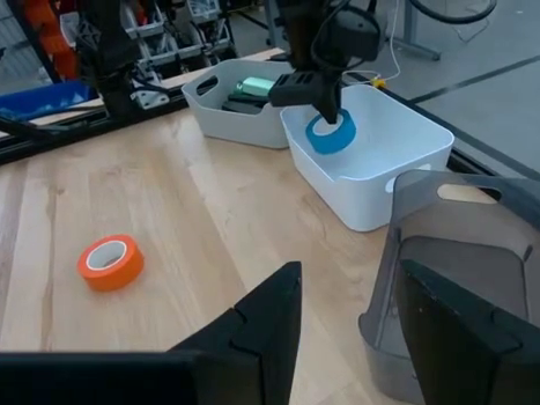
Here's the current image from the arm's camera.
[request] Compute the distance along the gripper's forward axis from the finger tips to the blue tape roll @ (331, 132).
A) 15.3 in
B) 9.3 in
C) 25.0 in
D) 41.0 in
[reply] A
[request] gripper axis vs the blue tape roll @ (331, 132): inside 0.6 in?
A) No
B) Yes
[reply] A
